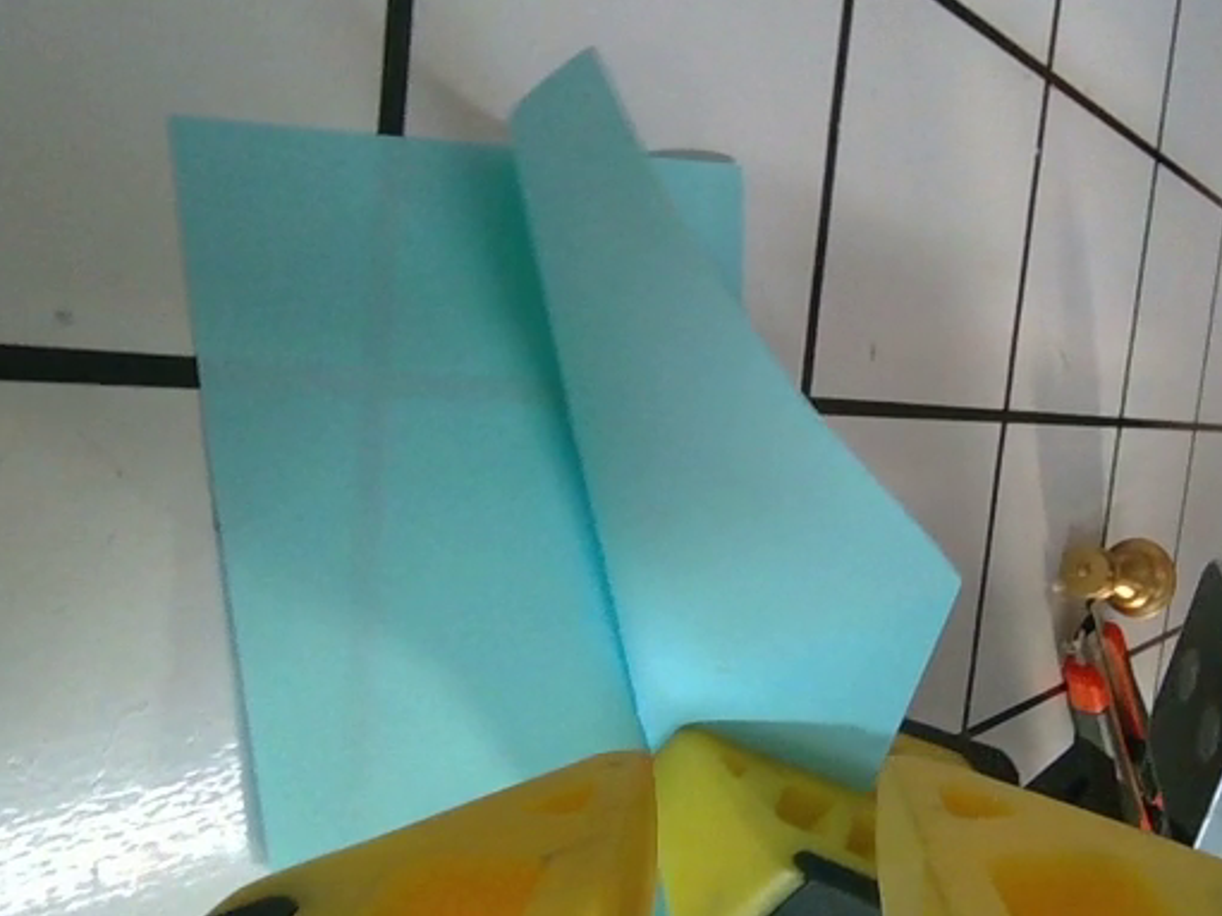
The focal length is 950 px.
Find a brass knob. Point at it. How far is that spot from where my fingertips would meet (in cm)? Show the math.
Where the fingertips would meet: at (760, 797), depth ≈ 9.4 cm
Brass knob: at (1129, 577), depth ≈ 34.1 cm
Forward = object depth - fingertip depth = 34.1 - 9.4 = 24.7 cm
Right of the fingertips ≈ 13.7 cm
Down from the fingertips ≈ 1.1 cm
Total distance = sqrt(forward^2 + right^2 + down^2) = sqrt(24.7^2 + 13.7^2 + 1.1^2) = 28.3 cm
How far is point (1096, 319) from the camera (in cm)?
32.8
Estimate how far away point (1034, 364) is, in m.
0.294
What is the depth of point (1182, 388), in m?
0.413
